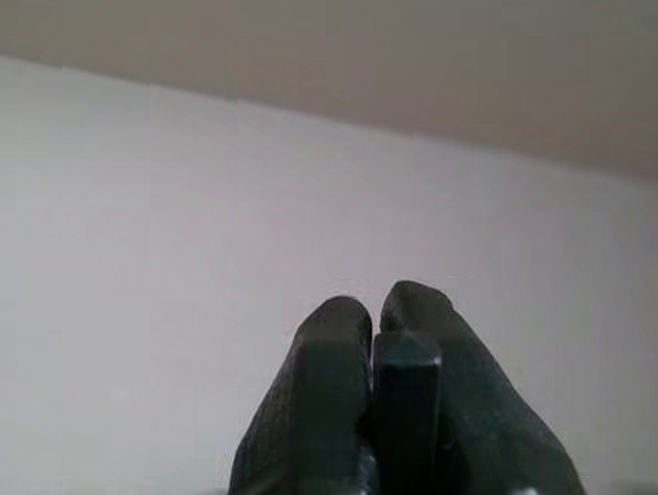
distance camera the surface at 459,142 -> roughly 873 mm
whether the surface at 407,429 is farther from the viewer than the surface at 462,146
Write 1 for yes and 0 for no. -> 0
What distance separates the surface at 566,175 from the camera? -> roughly 913 mm
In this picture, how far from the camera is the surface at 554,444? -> roughly 61 mm
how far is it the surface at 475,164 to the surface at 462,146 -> roughly 39 mm
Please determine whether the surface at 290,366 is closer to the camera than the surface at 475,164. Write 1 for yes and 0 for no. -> 1
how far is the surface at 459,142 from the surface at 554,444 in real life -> roughly 852 mm
